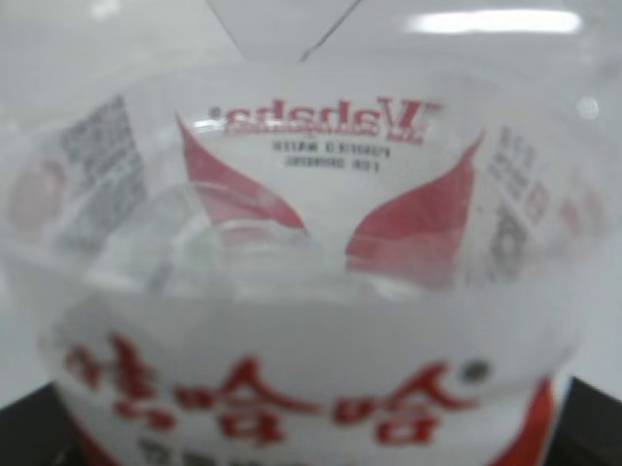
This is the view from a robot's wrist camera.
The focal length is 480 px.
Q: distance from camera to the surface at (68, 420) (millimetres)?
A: The distance from the camera to the surface at (68, 420) is 66 mm.
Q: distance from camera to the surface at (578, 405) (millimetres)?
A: The distance from the camera to the surface at (578, 405) is 70 mm.
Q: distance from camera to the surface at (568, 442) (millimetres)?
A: The distance from the camera to the surface at (568, 442) is 59 mm.
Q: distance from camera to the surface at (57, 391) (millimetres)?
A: The distance from the camera to the surface at (57, 391) is 74 mm.
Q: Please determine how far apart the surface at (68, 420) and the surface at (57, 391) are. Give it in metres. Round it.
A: distance from the surface at (68, 420) to the surface at (57, 391) is roughly 0.01 m
